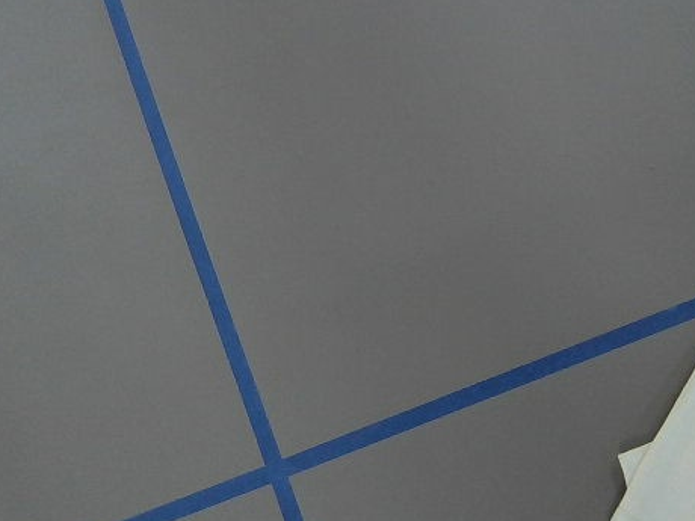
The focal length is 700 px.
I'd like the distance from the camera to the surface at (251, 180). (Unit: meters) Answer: approx. 0.415 metres
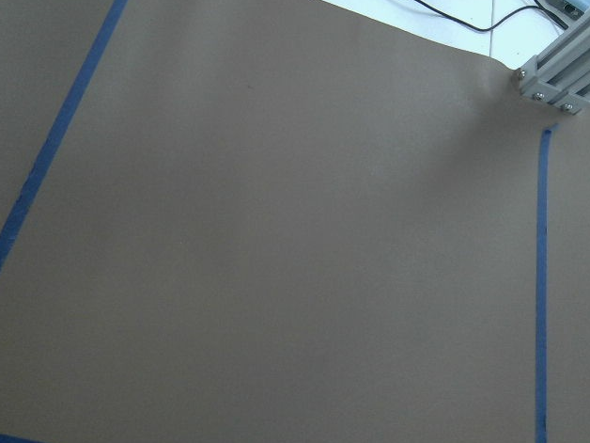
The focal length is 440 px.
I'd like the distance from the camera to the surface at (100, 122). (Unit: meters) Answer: approx. 0.320 metres
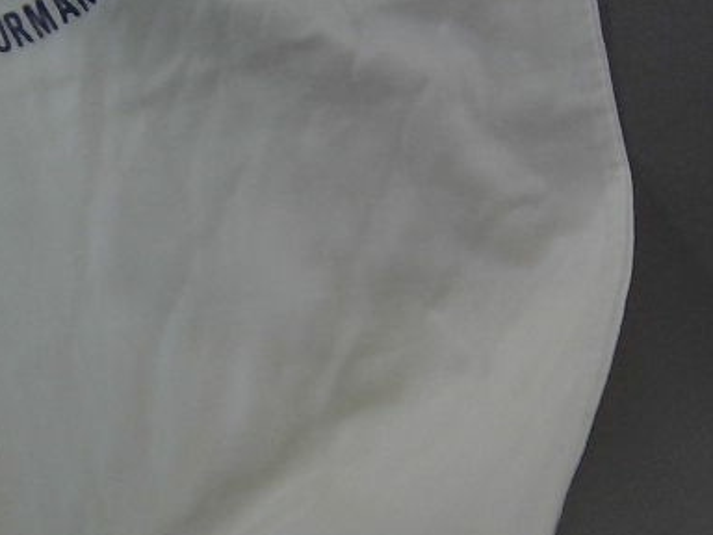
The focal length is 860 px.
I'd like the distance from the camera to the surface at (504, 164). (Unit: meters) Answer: approx. 0.232 metres
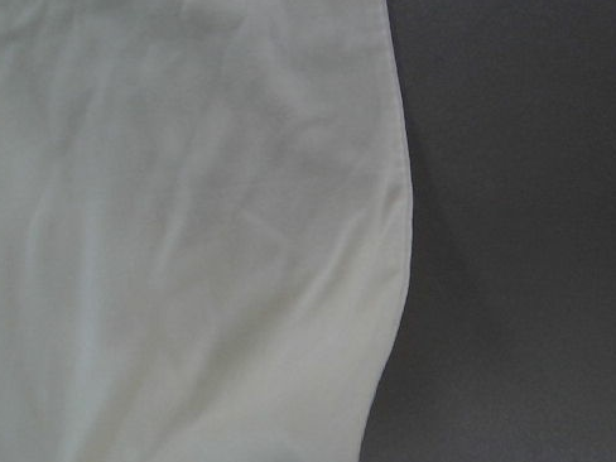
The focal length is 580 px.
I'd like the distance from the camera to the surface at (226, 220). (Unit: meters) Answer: approx. 0.210 metres
